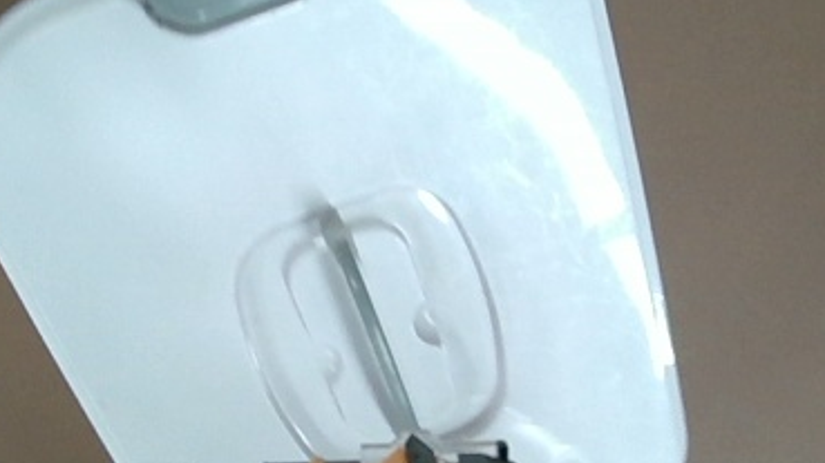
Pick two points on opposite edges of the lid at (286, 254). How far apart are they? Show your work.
Real size ≈ 23.9 cm
Edges: (26, 306), (640, 185)
Size in pixels = √((640 - 26)² + (306 - 185)²) = 626 px
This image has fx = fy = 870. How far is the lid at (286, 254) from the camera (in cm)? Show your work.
Distance from the camera = focal length · real size / size in pixels = 870 · 23.9 / 626 = 33.2 cm
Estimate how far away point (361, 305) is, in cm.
33.9
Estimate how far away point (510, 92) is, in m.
0.312
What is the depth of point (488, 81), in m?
0.309
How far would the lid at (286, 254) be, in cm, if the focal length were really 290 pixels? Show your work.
Distance from the camera = focal length · real size / size in pixels = 290 · 23.9 / 626 = 11.1 cm
